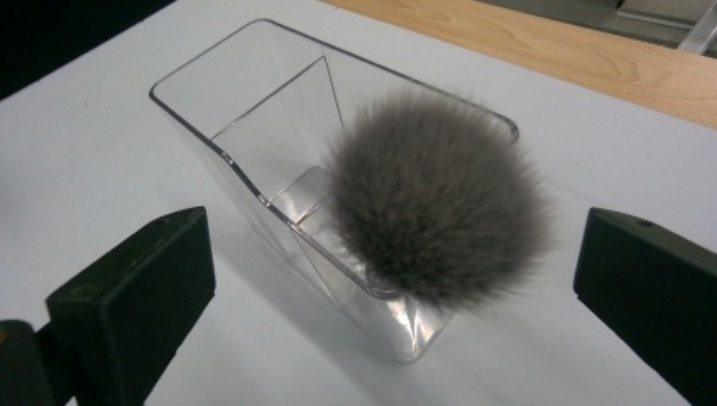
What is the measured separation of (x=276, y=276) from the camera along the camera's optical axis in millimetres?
203

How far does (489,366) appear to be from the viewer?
16.1 cm

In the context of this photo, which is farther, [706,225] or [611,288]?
[706,225]

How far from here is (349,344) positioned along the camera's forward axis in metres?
0.176

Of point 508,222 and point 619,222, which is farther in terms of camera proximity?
point 619,222

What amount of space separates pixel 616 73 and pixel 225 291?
1.044ft

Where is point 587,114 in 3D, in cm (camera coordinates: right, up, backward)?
(14.7, 5.6, -23.3)

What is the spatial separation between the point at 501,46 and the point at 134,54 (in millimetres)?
357

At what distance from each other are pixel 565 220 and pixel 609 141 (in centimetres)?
6.7

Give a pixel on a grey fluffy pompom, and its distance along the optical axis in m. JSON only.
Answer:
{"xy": [435, 198], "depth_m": 0.043}

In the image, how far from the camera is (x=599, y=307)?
8.6 cm

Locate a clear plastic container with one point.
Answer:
(246,80)

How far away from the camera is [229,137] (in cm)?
13.6

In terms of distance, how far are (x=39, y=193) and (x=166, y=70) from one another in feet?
0.491

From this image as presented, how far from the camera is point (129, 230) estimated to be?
0.239 metres

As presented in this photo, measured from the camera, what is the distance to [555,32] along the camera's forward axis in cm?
31.9

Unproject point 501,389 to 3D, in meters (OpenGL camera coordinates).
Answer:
(0.061, -0.079, -0.155)

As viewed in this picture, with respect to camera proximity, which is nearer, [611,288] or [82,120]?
[611,288]

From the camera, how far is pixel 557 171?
21.3cm
